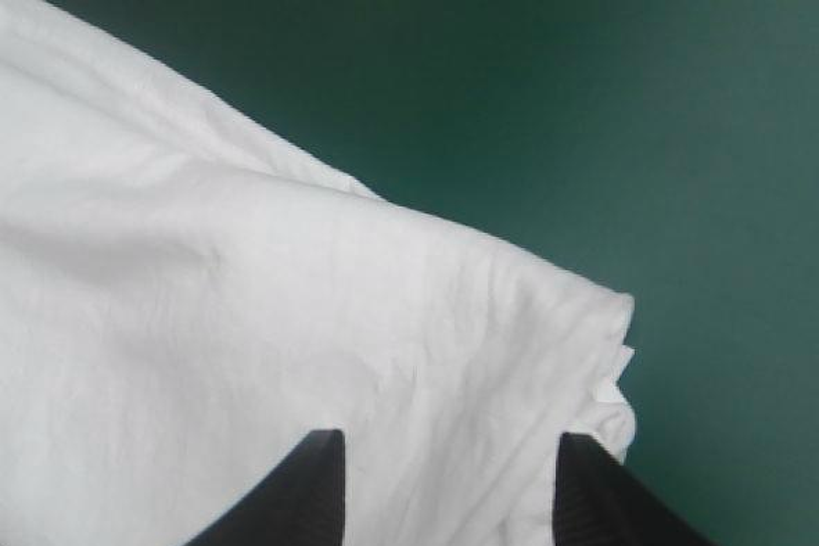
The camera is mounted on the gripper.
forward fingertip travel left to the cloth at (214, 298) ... 12 cm
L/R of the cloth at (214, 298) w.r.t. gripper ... left
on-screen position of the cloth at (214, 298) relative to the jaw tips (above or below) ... above
